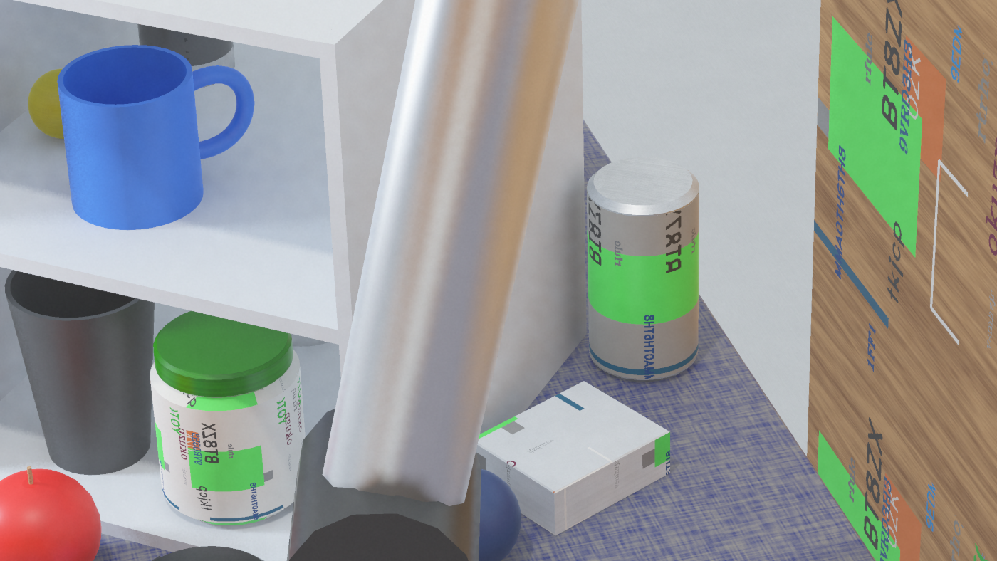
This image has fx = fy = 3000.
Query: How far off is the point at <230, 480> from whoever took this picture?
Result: 164 cm
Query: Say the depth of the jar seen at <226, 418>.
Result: 162 cm
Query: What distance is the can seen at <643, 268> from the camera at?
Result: 175 cm
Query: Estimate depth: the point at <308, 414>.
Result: 176 cm
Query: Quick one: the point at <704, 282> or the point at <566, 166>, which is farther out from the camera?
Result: The point at <704, 282>
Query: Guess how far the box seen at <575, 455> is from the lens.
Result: 168 cm
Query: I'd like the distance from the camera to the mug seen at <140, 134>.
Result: 159 cm
